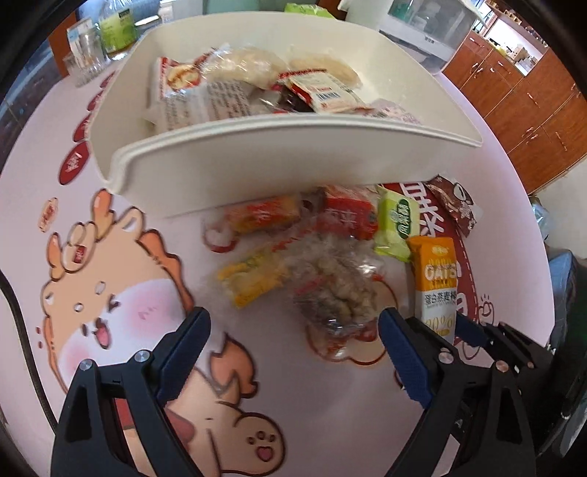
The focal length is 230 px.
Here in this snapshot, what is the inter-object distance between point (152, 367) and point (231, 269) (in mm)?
82

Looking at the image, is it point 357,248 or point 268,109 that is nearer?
point 357,248

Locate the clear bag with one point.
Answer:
(334,290)

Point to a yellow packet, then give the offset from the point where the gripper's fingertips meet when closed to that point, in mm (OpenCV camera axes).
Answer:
[250, 279], offset (-25, -16, 4)

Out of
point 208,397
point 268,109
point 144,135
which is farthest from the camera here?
point 268,109

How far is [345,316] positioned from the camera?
0.13 metres

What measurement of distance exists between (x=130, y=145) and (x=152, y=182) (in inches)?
1.19

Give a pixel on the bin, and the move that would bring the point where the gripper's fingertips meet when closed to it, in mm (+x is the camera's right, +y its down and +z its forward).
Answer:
(294, 158), offset (1, -88, -6)

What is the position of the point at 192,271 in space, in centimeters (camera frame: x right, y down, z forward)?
(-7.0, 1.6, 14.7)

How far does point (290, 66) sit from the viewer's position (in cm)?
21.0

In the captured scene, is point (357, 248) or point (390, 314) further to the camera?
point (357, 248)

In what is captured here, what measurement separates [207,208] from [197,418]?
0.16 m

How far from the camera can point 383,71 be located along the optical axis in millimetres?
226

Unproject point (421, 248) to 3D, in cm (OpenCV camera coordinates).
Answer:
(9.5, 0.0, 14.7)

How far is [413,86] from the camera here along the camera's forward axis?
0.19 meters

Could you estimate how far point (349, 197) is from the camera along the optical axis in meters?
0.15

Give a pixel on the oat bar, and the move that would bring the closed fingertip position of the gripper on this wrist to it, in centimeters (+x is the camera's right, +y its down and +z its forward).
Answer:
(437, 283), offset (10.8, -0.9, 1.1)

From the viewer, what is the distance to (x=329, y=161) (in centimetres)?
13.7

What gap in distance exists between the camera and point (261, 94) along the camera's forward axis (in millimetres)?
175

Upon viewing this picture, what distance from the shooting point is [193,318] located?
0.317 ft

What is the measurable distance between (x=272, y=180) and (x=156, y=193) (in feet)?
0.24
